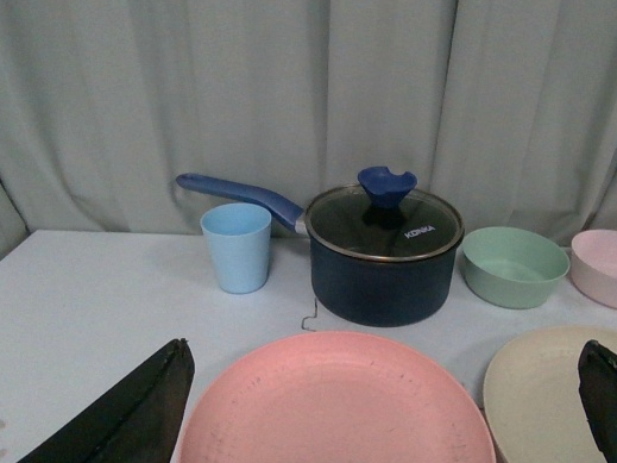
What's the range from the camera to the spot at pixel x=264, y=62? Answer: 505 millimeters.
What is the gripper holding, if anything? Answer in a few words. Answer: nothing
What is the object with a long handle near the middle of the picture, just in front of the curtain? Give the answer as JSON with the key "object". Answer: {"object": "dark blue saucepan with a glass lid"}
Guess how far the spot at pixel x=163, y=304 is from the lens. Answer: 535 millimeters.
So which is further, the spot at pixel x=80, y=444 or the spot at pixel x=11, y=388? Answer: The spot at pixel x=11, y=388.
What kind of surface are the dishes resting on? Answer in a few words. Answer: a white tabletop
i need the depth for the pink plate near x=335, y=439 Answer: 370 millimeters.
